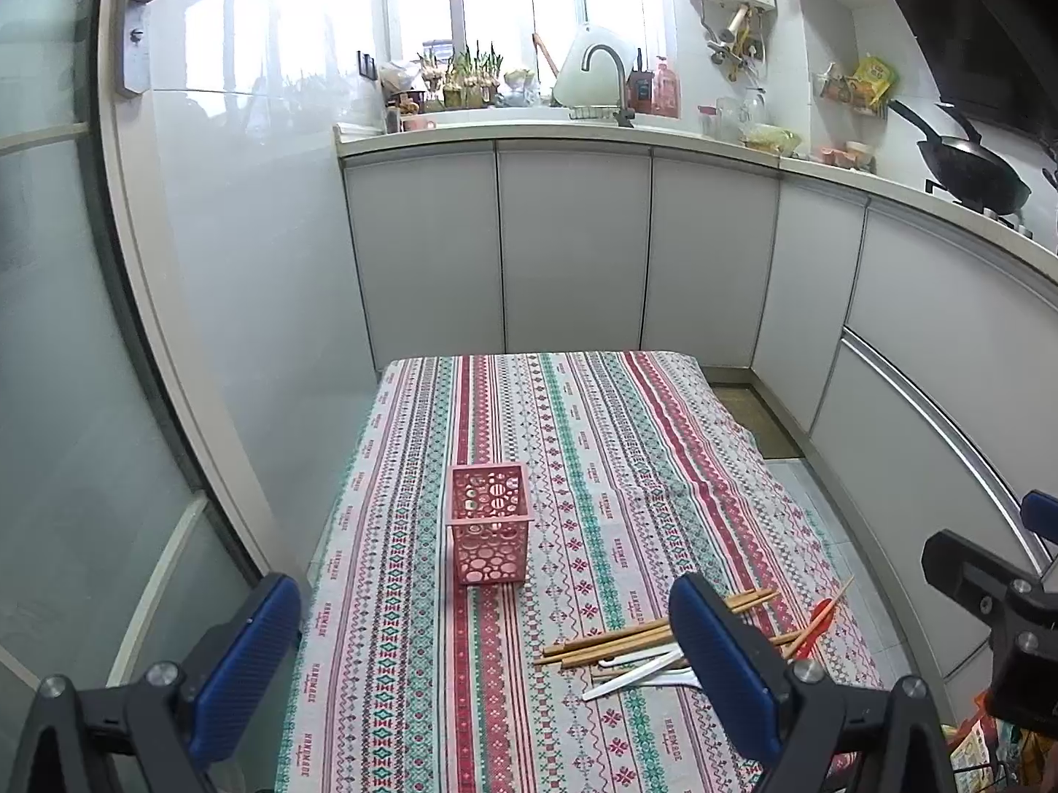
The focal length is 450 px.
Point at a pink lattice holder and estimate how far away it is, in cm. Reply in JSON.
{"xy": [488, 494], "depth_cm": 44.6}
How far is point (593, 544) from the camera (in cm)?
47.9
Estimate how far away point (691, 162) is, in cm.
94.0
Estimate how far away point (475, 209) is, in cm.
103.6
